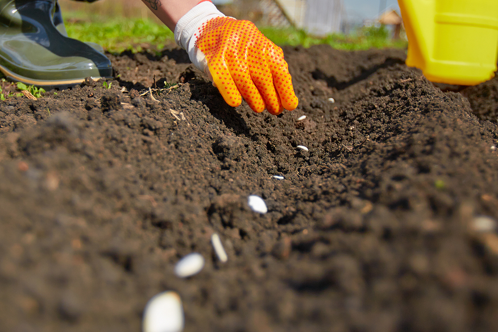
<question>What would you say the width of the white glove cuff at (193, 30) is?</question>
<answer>8.4 cm</answer>
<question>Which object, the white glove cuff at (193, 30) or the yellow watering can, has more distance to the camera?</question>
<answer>The yellow watering can</answer>
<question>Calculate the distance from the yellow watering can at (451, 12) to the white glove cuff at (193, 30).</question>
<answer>51.2 cm</answer>
